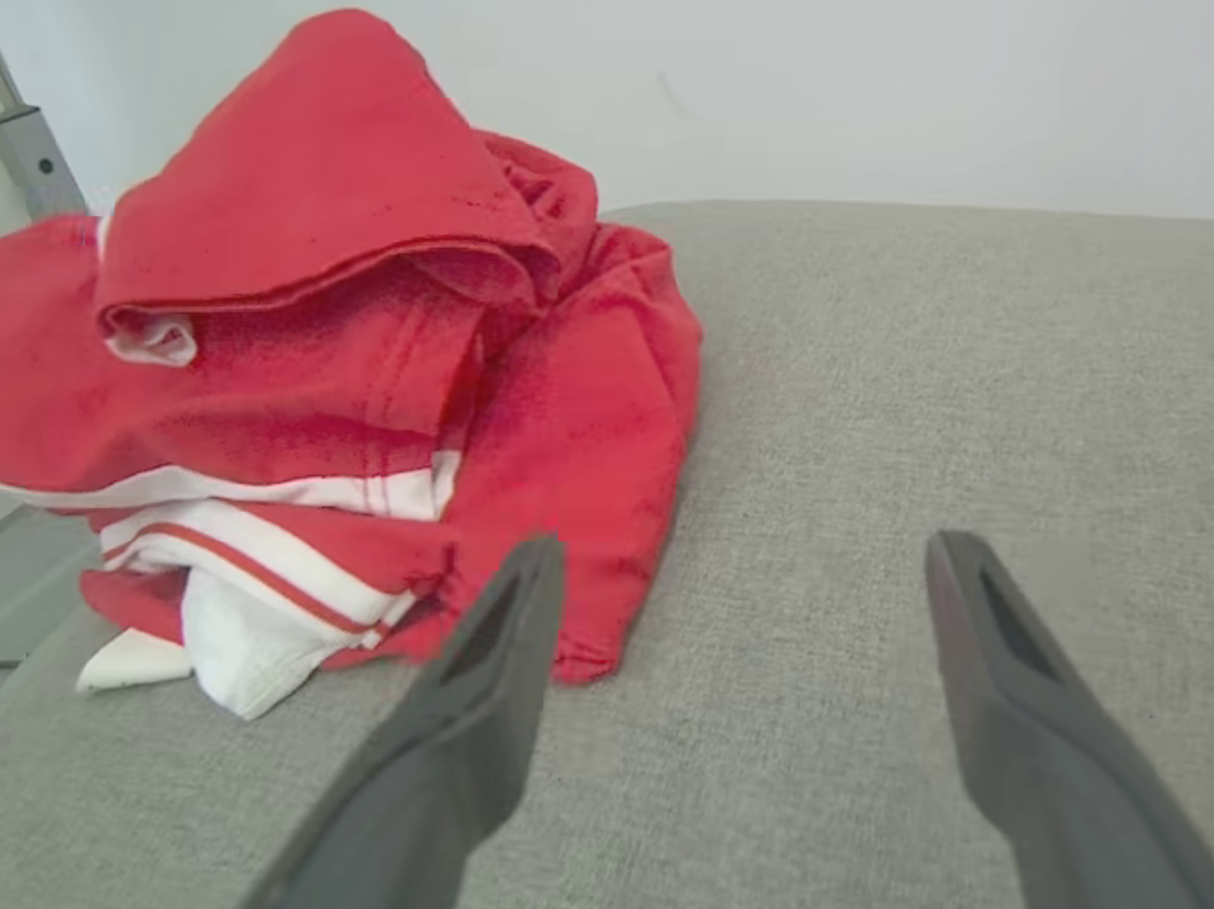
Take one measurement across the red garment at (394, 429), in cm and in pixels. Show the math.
Physical size ≈ 18.6 cm
Edge pixels: (108, 217), (636, 609)
Size in pixels = √((636 − 108)² + (609 − 217)²) = 658 px
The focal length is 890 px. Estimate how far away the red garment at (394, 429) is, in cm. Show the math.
Distance = focal length × physical size / size in pixels = 890 × 18.6 / 658 = 25.2 cm
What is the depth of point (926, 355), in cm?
32.6
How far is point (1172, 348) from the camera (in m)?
0.318
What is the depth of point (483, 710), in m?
0.082
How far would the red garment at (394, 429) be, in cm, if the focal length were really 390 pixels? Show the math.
Distance = focal length × physical size / size in pixels = 390 × 18.6 / 658 = 11.0 cm
